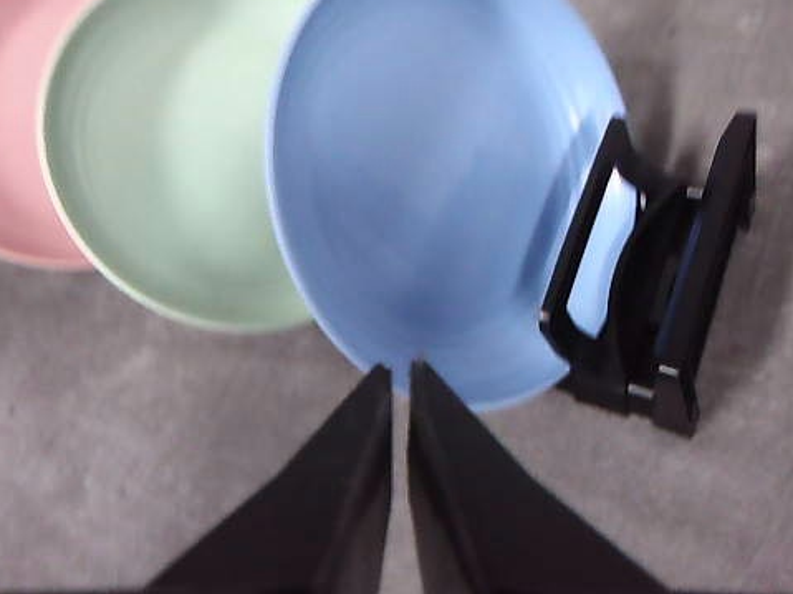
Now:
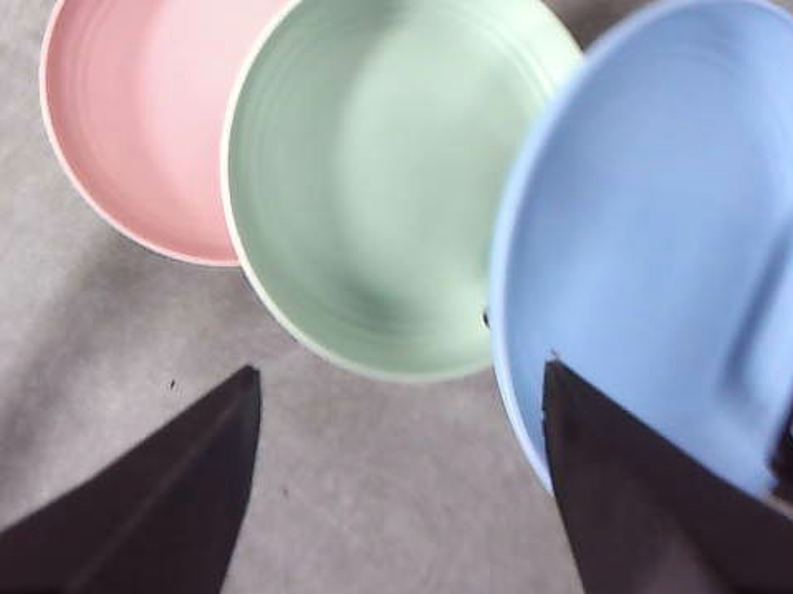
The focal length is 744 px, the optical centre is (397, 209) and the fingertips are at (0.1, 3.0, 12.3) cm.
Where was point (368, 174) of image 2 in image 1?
[196, 161]
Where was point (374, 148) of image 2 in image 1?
[199, 139]
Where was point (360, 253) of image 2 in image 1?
[195, 235]
